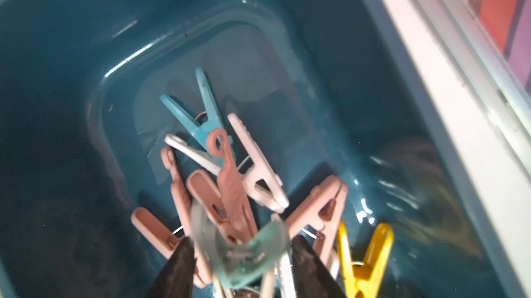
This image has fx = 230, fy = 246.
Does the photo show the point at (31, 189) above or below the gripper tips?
above
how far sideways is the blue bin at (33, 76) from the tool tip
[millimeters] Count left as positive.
102
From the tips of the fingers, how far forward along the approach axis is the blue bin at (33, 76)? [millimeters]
45
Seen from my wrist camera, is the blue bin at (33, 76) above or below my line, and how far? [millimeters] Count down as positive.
-56
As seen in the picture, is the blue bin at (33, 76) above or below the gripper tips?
above
